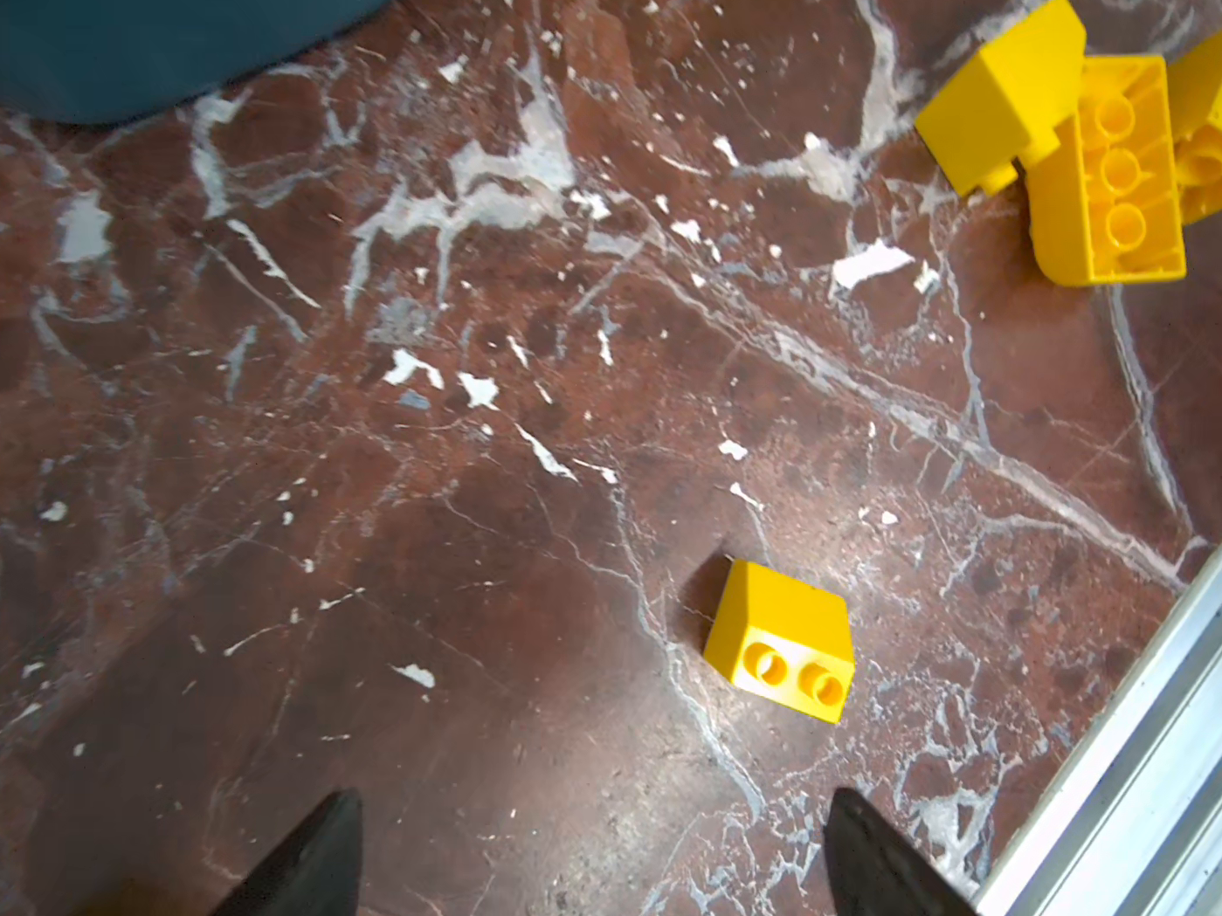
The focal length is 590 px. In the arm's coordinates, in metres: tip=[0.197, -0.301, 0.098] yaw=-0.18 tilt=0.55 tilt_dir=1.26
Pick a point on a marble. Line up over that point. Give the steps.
Marble: at (279, 509)
Going straight down, the gripper lands at: (565, 691)
Error right in the picture ≈ -0.085 m
Error up in the picture ≈ 0.053 m
Picture right, in the arm's axes = (cos(yaw), sin(yaw)) = (cos(-0.18), sin(-0.18)) = (0.984, -0.179)
Picture up, in the arm's axes = (-sin(yaw), cos(yaw)) = (0.179, 0.984)
Move = error right · picture right + error up · picture up = -0.085 · (0.984, -0.179) + 0.053 · (0.179, 0.984) = (-0.074, 0.067) m
Goal = tip + move = (0.197, -0.301) + (-0.074, 0.067) = (0.123, -0.234) m
Length of the move = √((-0.074)² + 0.067²) = 0.100 m
Lined up to begin with (within 0.02 m)? 0.100 ≥ 0.02, so no
